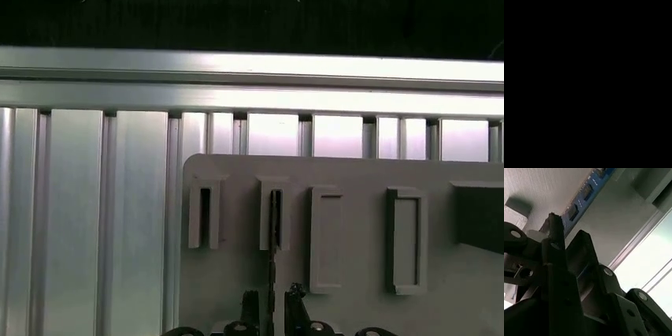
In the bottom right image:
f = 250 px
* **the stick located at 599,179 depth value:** 5.6 inches
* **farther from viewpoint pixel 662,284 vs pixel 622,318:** Pixel 662,284
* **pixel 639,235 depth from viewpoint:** 7.7 inches
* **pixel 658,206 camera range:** 6.0 inches
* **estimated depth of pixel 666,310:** 9.4 inches
